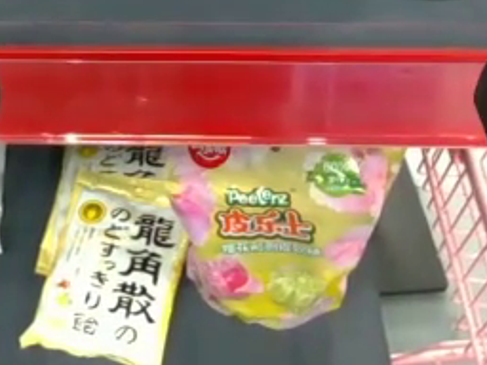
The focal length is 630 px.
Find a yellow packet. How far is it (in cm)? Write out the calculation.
Location: (115, 274)
Edges: (89, 356), (129, 180)
Apparent span = sqrt((129 - 89)^2 + (356 - 180)^2) = 180 px
Physical span: about 17.5 cm
Depth = focal length * physical span / apparent span = 630 * 17.5 / 180 = 61.2 cm
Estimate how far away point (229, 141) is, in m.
0.247
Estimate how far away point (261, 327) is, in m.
0.575
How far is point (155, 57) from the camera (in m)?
0.234
